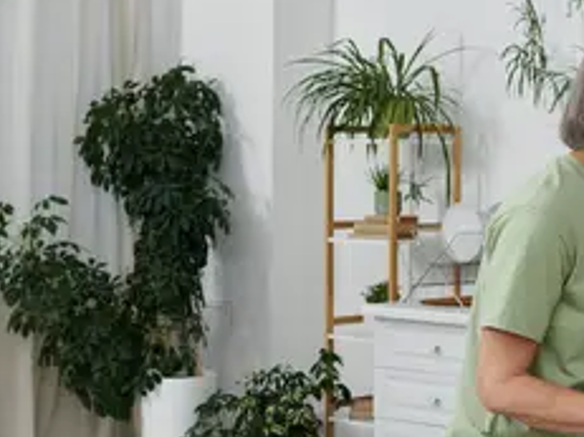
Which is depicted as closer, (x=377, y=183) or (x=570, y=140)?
(x=570, y=140)

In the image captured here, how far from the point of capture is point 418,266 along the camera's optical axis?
606 centimetres

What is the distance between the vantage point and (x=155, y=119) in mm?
6275

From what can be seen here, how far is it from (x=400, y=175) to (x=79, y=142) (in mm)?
1176

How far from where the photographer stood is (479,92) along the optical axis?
610cm

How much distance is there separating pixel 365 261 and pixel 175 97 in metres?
0.92

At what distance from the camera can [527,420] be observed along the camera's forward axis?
250 centimetres

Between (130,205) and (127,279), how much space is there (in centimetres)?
26

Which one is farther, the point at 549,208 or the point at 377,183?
the point at 377,183

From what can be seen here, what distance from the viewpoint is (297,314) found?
6.45 meters

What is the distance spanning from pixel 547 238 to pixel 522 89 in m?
3.41

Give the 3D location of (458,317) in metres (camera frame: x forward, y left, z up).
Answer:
(5.36, -0.53, -0.31)

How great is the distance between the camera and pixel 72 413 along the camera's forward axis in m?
6.51

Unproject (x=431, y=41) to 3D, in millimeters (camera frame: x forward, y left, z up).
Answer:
(6261, -510, 649)

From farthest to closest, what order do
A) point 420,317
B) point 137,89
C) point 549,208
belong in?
1. point 137,89
2. point 420,317
3. point 549,208

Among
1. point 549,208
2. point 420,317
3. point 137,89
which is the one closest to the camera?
point 549,208

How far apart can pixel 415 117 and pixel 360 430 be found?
44.8 inches

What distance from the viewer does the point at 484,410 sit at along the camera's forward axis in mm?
2603

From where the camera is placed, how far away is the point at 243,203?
6.48 metres

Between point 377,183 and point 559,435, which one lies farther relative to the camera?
point 377,183

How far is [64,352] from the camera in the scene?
6037mm

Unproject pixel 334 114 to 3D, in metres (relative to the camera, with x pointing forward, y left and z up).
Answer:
(5.95, -0.15, 0.36)

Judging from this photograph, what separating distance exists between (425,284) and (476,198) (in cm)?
39
